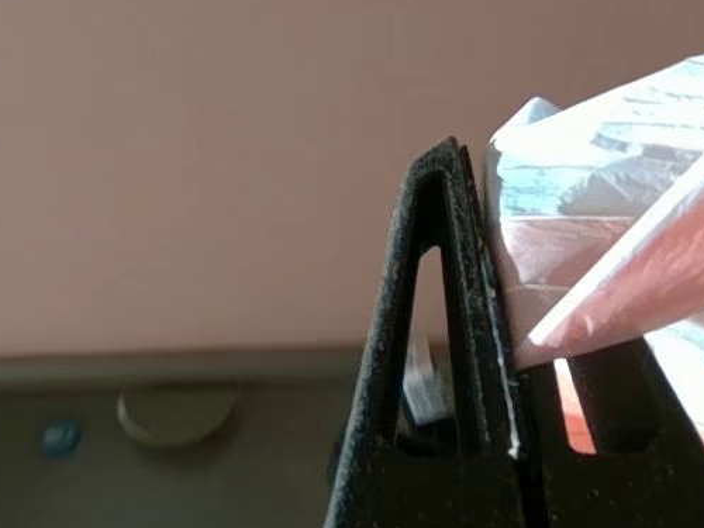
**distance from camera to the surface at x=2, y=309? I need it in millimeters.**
811

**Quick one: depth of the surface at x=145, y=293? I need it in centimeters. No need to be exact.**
81

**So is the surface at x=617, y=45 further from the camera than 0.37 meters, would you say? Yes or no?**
yes

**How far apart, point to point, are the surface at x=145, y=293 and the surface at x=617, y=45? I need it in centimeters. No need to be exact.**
45

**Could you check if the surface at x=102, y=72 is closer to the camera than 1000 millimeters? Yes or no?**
yes

